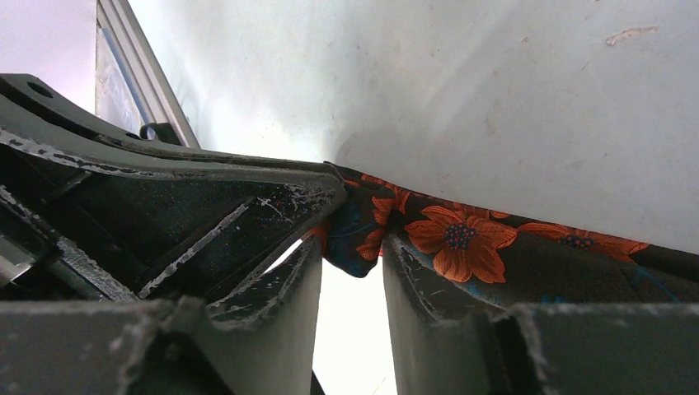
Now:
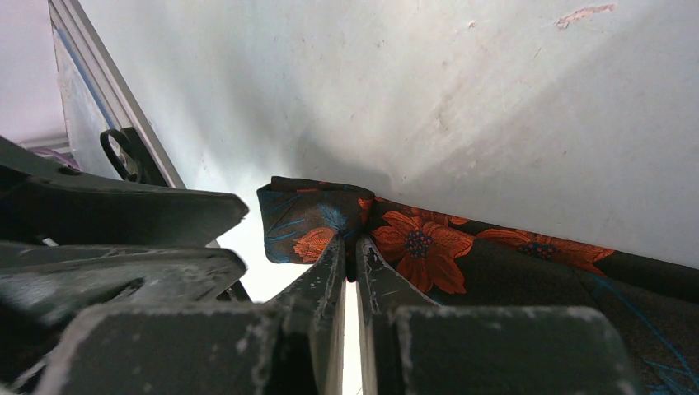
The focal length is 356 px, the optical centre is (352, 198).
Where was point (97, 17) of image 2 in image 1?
[146, 18]
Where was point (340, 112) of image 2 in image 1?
[388, 113]
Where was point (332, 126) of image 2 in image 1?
[380, 126]
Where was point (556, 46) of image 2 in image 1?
[603, 60]
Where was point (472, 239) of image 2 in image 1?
[516, 231]
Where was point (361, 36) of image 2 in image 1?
[416, 45]
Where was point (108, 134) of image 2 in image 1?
[148, 127]
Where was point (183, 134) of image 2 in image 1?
[223, 130]
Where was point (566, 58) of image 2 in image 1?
[612, 72]
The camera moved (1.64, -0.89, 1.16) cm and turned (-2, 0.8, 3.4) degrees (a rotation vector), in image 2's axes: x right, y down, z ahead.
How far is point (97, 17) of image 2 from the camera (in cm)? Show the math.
In image 1: (146, 18)
Lens distortion: small
With the camera's turn undone = (146, 18) rotated by (2, -0.8, -3.4) degrees = (124, 14)
Shift in x = 124 - 97 = 27 px
Pixels from centre = 124 - 352 = -228 px
Depth = (focal length · move right - pixels from centre · move ahead) / shift = (356 · 1.64 - (-228) · 1.16) / 27 = (583.84 - (-264.48)) / 27 = 848.32 / 27 = 31.4 cm
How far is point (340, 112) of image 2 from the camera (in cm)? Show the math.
In image 1: (388, 113)
Lens distortion: small
With the camera's turn undone = (388, 113) rotated by (2, -0.8, -3.4) degrees = (378, 98)
Shift in x = 378 - 340 = 38 px
Pixels from centre = 378 - 352 = 26 px
Depth = (focal length · move right - pixels from centre · move ahead) / shift = (356 · 1.64 - 26 · 1.16) / 38 = (583.84 - 30.16) / 38 = 553.68 / 38 = 14.6 cm
